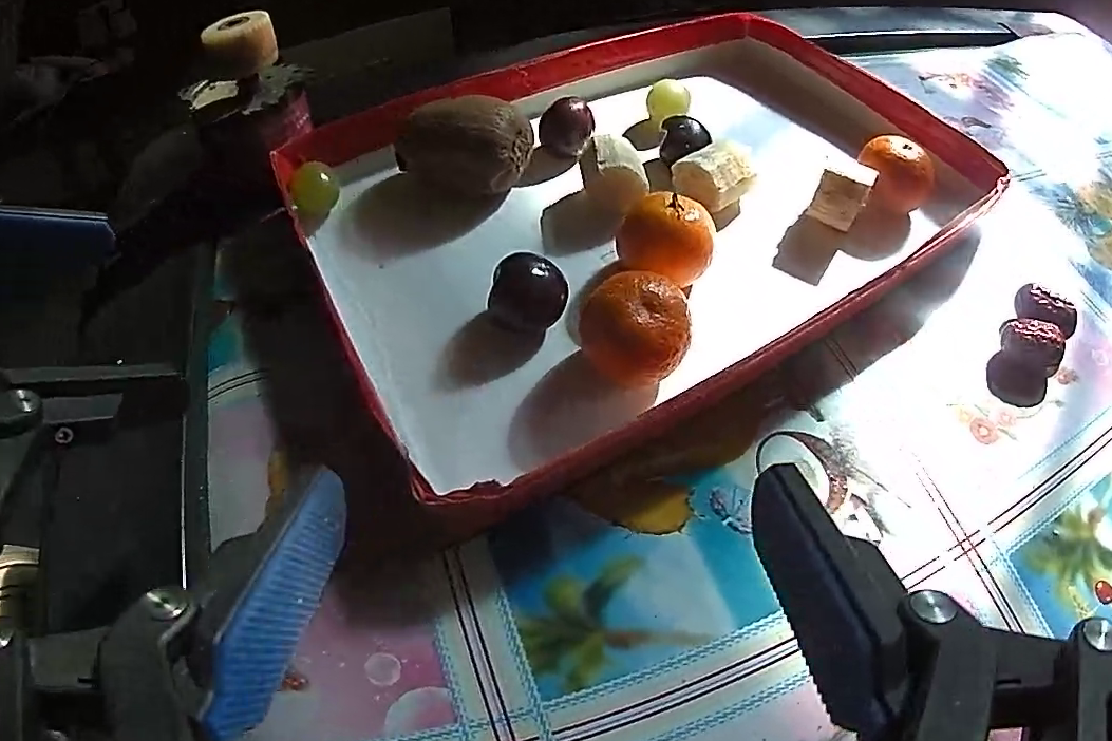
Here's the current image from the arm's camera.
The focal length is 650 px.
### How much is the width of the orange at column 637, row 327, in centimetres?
about 3.6 centimetres

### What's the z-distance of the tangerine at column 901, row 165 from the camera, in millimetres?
about 252 millimetres

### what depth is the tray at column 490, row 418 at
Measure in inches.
about 8.2 inches

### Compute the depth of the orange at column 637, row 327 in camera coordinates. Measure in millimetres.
about 195 millimetres

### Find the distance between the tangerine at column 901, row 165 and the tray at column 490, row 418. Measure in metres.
about 0.206 metres

